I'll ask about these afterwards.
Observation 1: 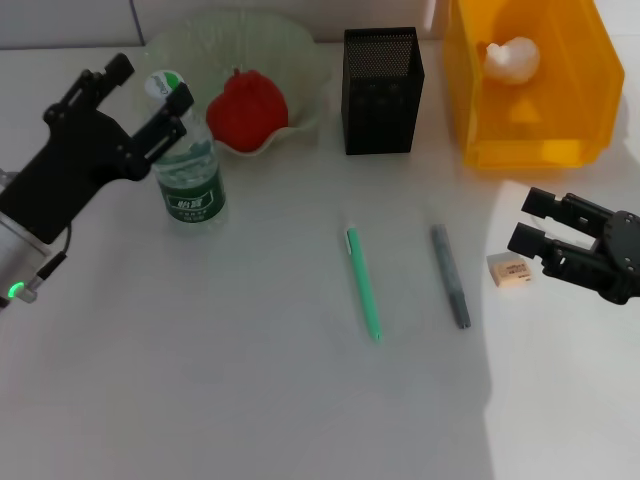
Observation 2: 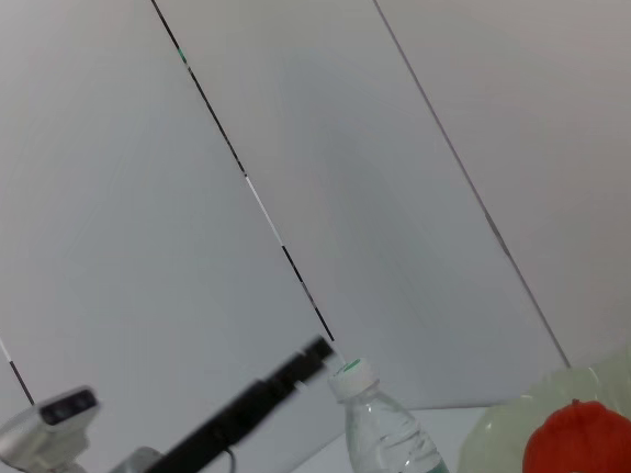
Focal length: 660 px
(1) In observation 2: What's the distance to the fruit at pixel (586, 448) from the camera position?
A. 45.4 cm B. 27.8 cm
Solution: A
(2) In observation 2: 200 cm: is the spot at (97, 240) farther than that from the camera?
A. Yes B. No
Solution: B
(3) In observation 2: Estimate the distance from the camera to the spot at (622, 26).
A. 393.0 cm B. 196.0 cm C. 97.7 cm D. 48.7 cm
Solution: D
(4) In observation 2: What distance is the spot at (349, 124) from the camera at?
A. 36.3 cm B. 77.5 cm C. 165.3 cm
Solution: B
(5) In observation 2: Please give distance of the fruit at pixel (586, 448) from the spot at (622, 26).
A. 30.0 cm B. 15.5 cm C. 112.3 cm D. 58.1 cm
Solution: A
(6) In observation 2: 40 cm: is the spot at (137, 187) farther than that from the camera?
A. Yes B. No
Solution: A
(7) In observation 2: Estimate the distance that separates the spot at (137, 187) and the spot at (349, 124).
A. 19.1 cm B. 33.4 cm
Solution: B
